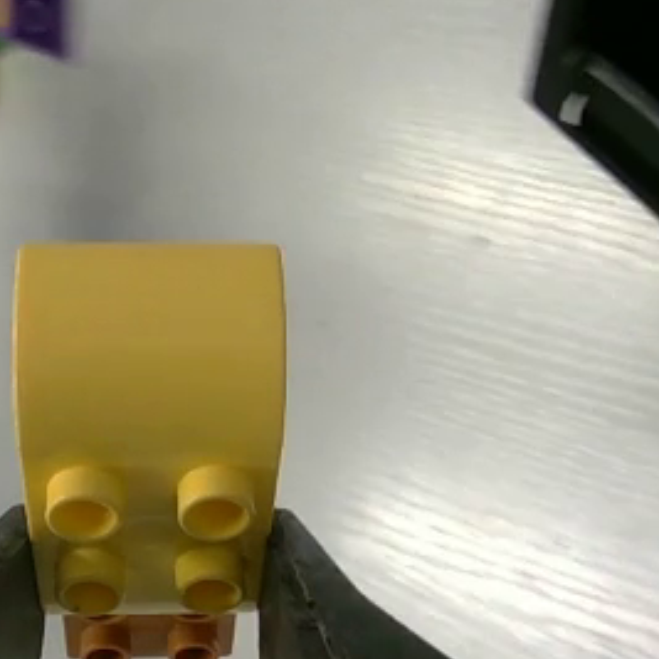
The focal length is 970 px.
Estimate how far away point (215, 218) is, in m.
0.368
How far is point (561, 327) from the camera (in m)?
0.280
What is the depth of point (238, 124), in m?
0.360
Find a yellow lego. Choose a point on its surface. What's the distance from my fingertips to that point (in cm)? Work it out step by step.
Where the fingertips would meet: pixel (152, 533), depth ≈ 14.9 cm
Yellow lego: pixel (149, 344), depth ≈ 11.3 cm
Ahead = object depth - fingertip depth = 11.3 - 14.9 = -3.6 cm
Right of the fingertips ≈ 0.1 cm
Down from the fingertips ≈ -2.6 cm
Straight-line distance = √(ahead² + right² + down²) = √((-3.6)² + 0.1² + (-2.6)²) = 4.4 cm
